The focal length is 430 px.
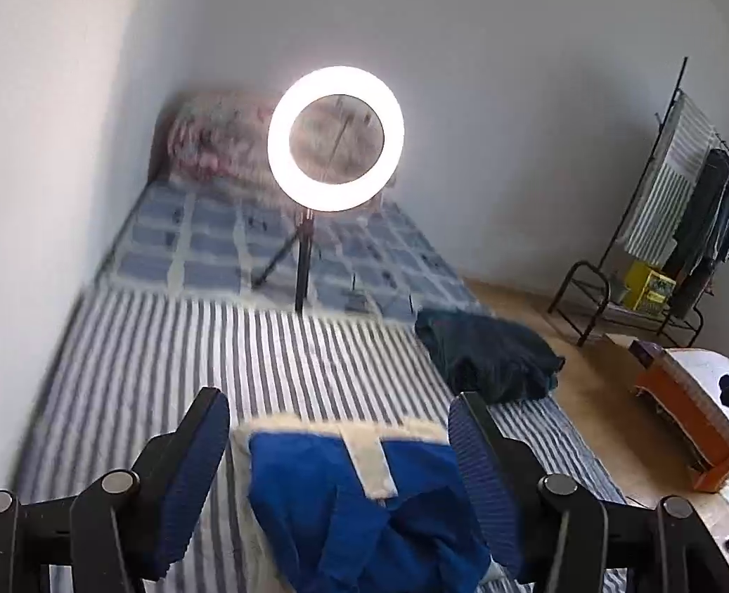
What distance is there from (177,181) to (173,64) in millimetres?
335

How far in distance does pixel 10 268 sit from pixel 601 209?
8.407ft

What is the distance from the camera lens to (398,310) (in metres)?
0.938

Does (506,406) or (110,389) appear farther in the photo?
(506,406)

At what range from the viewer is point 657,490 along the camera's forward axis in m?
1.143

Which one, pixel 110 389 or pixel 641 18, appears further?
pixel 641 18

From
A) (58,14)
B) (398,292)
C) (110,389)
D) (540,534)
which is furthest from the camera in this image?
(398,292)

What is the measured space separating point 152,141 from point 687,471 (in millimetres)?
2187

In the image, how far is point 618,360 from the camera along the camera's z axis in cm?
184.0

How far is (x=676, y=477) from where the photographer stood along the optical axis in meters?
1.249

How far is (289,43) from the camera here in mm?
1376

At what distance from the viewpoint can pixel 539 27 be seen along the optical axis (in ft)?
5.174

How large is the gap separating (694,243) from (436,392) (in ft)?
6.972

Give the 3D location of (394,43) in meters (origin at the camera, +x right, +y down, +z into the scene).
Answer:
(0.128, -0.969, 1.478)

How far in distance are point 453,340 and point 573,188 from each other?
1739 mm

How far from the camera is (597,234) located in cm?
228.2

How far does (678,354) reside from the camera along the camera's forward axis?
61.51 inches

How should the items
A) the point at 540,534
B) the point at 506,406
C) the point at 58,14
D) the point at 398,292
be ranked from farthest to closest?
the point at 398,292, the point at 506,406, the point at 58,14, the point at 540,534

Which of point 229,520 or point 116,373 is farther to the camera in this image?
point 116,373

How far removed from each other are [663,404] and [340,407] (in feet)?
5.389

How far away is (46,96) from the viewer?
305 millimetres

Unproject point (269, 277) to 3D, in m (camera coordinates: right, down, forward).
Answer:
(-0.190, -0.038, 0.861)

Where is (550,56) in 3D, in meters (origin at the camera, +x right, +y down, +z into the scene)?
(0.876, -1.089, 1.661)
